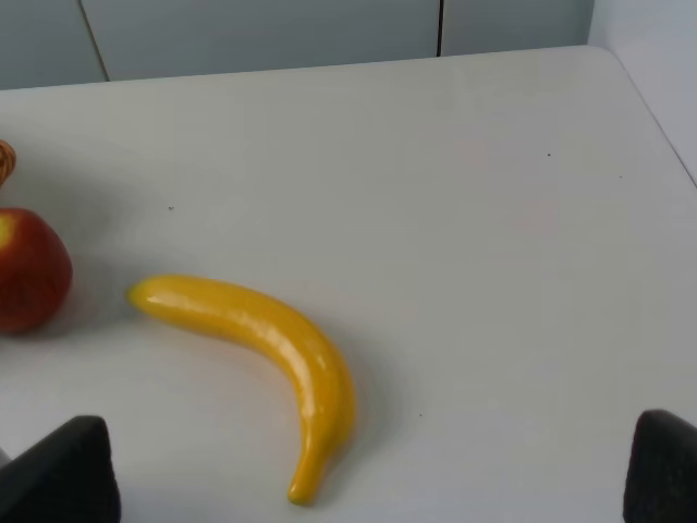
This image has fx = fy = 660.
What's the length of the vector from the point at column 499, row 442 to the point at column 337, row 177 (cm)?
25.4
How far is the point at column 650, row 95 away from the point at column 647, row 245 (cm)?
18.4
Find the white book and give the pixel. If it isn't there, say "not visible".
not visible
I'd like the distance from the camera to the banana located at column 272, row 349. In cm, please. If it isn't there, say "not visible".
41.7
